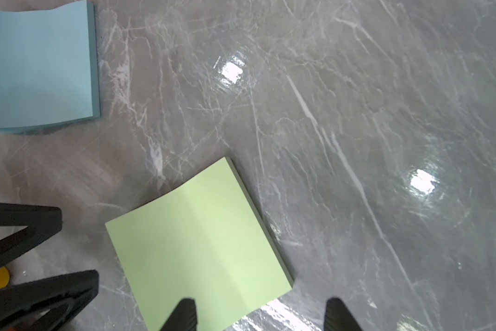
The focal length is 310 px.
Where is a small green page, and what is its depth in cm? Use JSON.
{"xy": [195, 246], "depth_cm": 18.1}
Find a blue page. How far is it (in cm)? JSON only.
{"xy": [34, 48], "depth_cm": 21.5}
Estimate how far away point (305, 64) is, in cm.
18.2
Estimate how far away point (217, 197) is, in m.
0.179
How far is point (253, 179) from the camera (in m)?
0.184
